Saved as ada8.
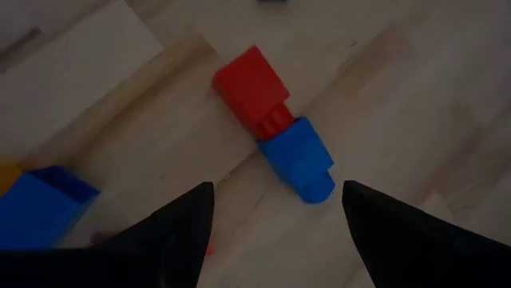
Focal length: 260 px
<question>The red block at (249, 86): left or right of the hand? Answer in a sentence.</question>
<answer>To grasp the red block at (249, 86), the jaws have to slide left.</answer>
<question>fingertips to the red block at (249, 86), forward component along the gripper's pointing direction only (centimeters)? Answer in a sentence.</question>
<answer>The forward offset of the red block at (249, 86) from the gripper's fingertips along the tool axis is 6.2 cm.</answer>
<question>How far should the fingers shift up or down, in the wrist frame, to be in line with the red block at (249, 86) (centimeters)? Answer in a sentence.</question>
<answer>Viewed through the wrist-mounted camera, the red block at (249, 86) is displaced vertically from the gripper's boresight by 3.6 cm up.</answer>
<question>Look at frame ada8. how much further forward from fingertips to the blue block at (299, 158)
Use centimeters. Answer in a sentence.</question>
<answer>The blue block at (299, 158) lies ahead of the gripper tips, along the gripper axis, by 5.7 cm.</answer>
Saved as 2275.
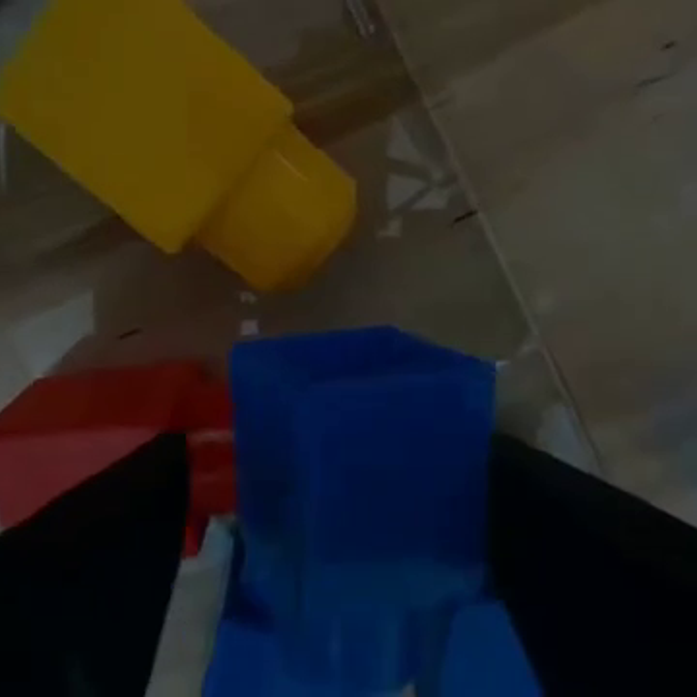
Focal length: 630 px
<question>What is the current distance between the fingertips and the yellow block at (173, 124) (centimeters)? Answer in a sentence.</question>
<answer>The separation between the fingertips and the yellow block at (173, 124) measures 6.2 cm.</answer>
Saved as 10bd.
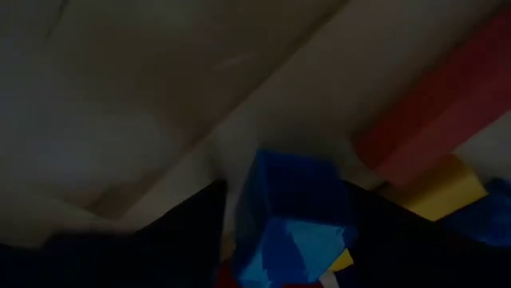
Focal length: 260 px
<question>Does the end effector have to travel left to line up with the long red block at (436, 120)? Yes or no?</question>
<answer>No.</answer>
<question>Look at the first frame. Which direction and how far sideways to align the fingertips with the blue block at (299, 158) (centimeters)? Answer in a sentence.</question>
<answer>The sideways correction needed to align the end effector with the blue block at (299, 158) is 1.7 cm to the right.</answer>
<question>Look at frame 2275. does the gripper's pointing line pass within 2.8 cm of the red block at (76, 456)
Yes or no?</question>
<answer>No.</answer>
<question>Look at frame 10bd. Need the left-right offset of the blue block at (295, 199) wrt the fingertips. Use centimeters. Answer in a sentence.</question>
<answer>The TCP must translate sideways to align with the blue block at (295, 199), by 0.2 cm to the right.</answer>
